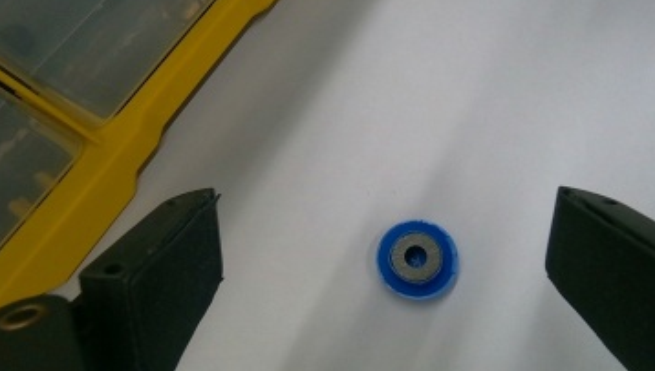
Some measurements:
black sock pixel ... no black sock in this image
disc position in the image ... (418, 260)
